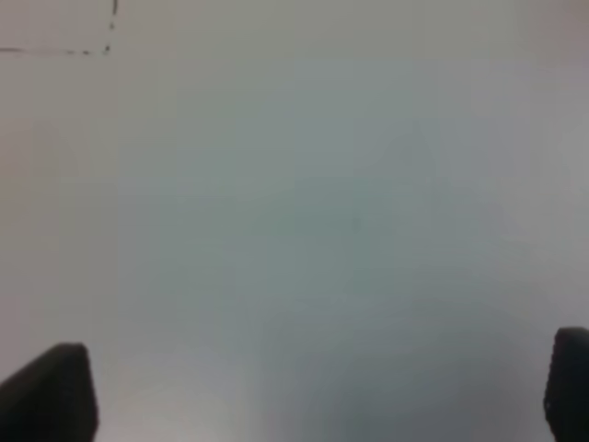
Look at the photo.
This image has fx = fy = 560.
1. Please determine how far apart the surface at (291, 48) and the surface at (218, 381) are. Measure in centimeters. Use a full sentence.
The segment joining the surface at (291, 48) and the surface at (218, 381) has a length of 26.3 centimeters.
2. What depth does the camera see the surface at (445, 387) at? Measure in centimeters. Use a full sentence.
From the viewpoint of this photo, the surface at (445, 387) is 36.1 centimeters away.
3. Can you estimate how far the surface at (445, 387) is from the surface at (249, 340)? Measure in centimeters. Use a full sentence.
The distance from the surface at (249, 340) to the surface at (445, 387) is 12.9 centimeters.
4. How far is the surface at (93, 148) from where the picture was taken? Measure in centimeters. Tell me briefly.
The depth of the surface at (93, 148) is 41.4 centimeters.
